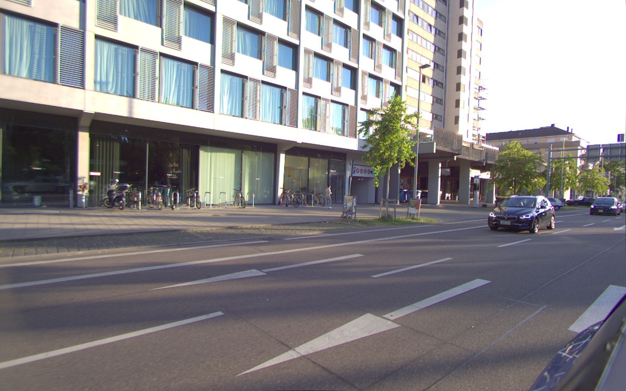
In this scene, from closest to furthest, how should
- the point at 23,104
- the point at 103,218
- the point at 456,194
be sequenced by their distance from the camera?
the point at 103,218
the point at 23,104
the point at 456,194

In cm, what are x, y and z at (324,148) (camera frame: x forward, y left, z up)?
(2514, -124, 328)

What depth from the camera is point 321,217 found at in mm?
16495

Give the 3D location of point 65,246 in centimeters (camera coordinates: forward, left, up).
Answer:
(813, 610, -132)

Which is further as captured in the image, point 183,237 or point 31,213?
point 31,213

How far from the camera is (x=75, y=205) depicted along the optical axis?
15554mm

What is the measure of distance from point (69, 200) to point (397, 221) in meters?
15.9

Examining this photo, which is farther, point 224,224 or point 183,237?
point 224,224

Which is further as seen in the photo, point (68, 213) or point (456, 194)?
point (456, 194)

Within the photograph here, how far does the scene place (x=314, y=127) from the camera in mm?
22916

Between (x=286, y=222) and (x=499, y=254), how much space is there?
321 inches

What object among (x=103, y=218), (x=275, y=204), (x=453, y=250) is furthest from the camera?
(x=275, y=204)

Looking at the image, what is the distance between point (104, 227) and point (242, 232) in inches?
173

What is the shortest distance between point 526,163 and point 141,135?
101ft

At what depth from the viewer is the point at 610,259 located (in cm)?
777

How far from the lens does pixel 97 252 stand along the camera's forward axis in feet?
25.5

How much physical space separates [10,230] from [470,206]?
3225 centimetres

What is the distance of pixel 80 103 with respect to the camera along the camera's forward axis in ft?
45.0

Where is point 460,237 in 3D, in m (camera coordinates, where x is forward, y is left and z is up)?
(11.57, -5.43, -1.56)

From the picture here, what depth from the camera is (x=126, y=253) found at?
7739mm

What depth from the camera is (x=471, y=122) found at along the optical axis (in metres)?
57.6

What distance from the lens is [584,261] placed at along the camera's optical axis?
7435 millimetres

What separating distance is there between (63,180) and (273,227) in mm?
10630
